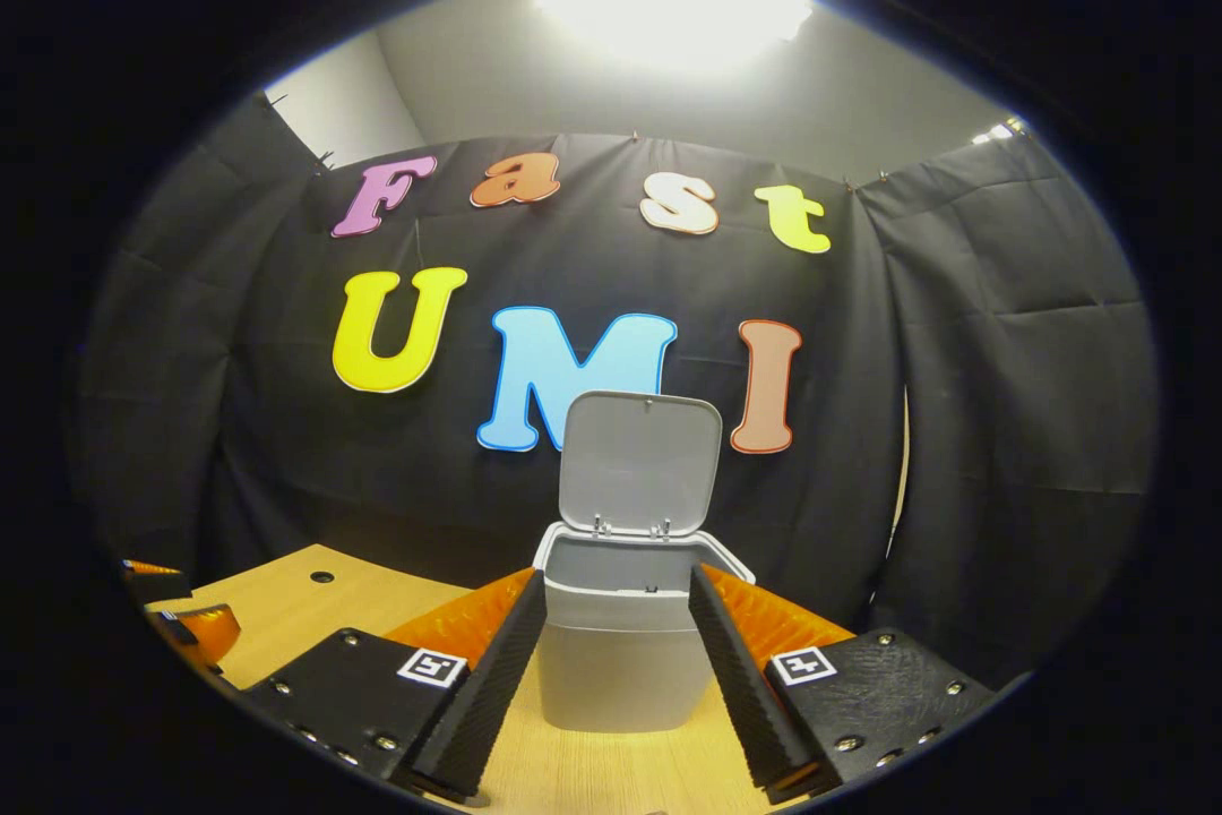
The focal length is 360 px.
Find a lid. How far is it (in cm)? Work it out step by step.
Position in the image: (642, 437)
Edges: (563, 455), (716, 472)
Span in the image = sqrt((716 - 563)**2 + (472 - 455)**2) = 154 px
Physical span ~ 19.0 cm
Distance from the camera = focal length * physical span / span in the image = 360 * 19.0 / 154 = 44.4 cm
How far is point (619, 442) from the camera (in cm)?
42.3
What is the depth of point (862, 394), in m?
0.679
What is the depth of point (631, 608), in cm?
23.1
